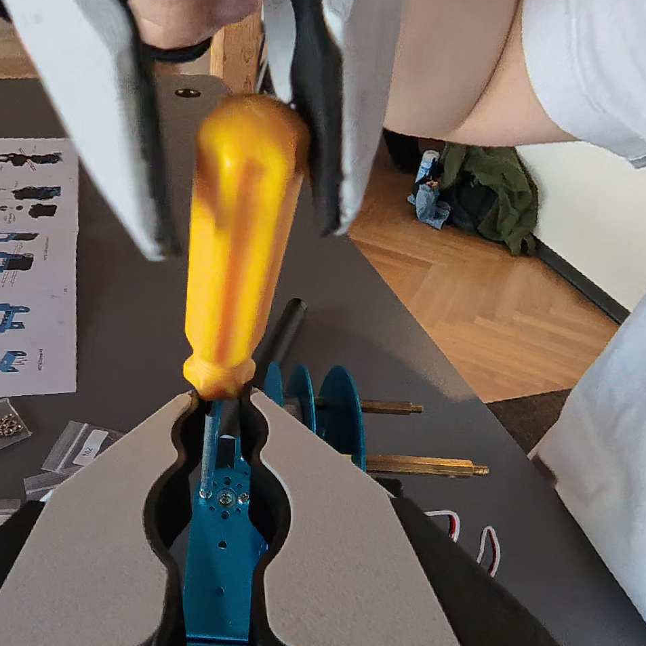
Q1. The spot at column 380, row 604 and the screwdriver located at column 241, row 245: which one is nearer to the camera?
A1. the spot at column 380, row 604

Q2. Of the spot at column 11, row 487 and the blue metal bracket assembly located at column 216, row 569, which sits deeper in the scene?
A2. the spot at column 11, row 487

Q3. what is distance between the spot at column 602, row 360 and the spot at column 380, row 604
Report lengths in mm.
A3. 325mm

Q4. Find the depth of the spot at column 232, row 322. Report lengths in mm.
A4. 108mm

Q5. I need to know which of the spot at column 42, row 134 and the spot at column 582, row 212 is farther from the camera.
A5. the spot at column 582, row 212

Q6. which one closer to camera, the spot at column 317, row 300 or the spot at column 602, row 360?
A6. the spot at column 602, row 360

Q7. Distance between the screwdriver located at column 241, row 245 and the blue metal bracket assembly located at column 216, row 569 please
Report lengths in mm.
A7. 136mm

